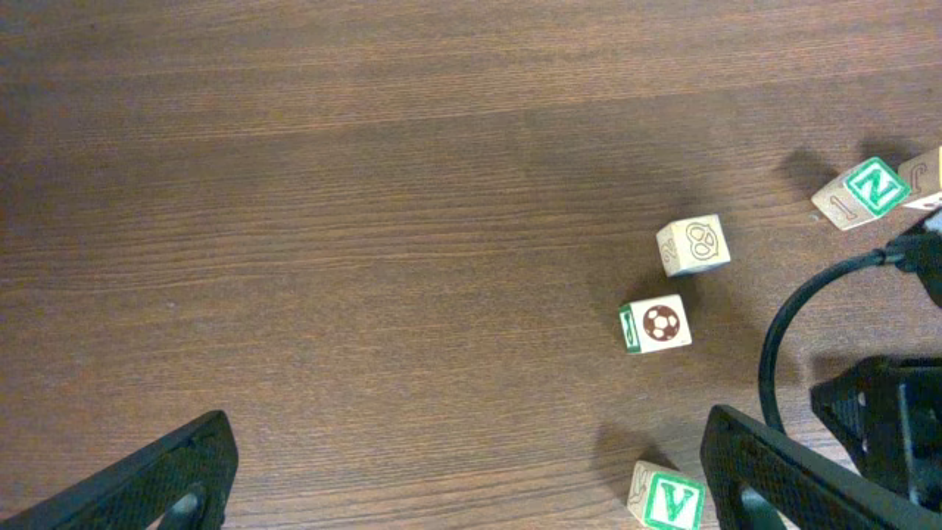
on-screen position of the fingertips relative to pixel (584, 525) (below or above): Above
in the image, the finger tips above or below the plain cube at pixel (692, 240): Below
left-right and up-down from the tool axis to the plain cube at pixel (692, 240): Right by 13.4 centimetres, down by 4.1 centimetres
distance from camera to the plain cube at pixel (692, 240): 29.0 centimetres
